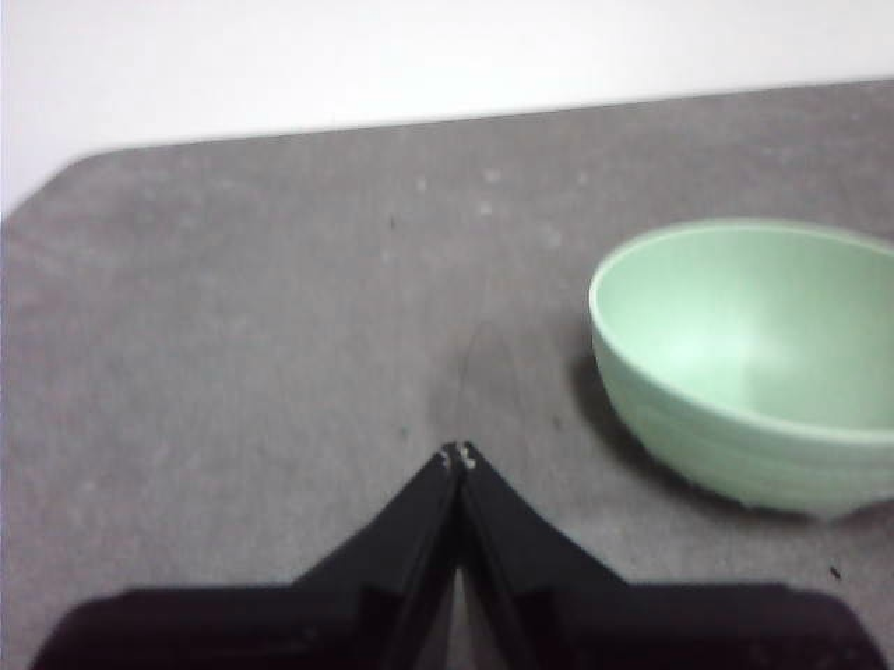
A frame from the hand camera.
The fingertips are 4.5 inches off the table.
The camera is 8.3 inches above the table.
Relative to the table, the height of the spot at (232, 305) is 0.0 inches.
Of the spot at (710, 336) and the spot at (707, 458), the spot at (707, 458) is higher.
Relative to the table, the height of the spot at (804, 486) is 1.9 inches.
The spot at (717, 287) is 1.8 inches above the table.
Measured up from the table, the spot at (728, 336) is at 0.9 inches.
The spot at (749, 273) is 2.0 inches above the table.
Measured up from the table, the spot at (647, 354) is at 1.0 inches.
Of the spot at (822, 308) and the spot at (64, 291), the spot at (64, 291) is lower.
